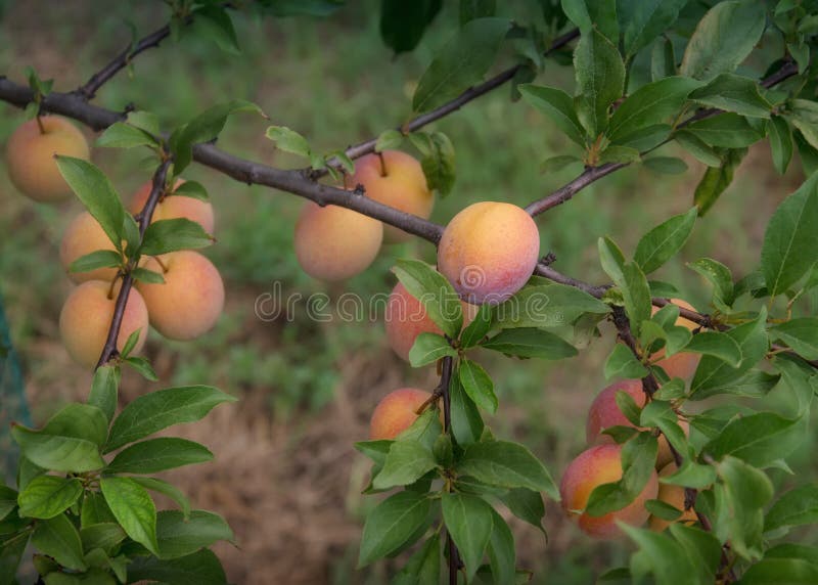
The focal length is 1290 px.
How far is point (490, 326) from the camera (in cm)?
53.8
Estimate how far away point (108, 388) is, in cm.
52.5
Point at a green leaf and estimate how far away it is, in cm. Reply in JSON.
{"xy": [163, 412], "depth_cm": 52.0}
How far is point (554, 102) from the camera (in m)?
0.572
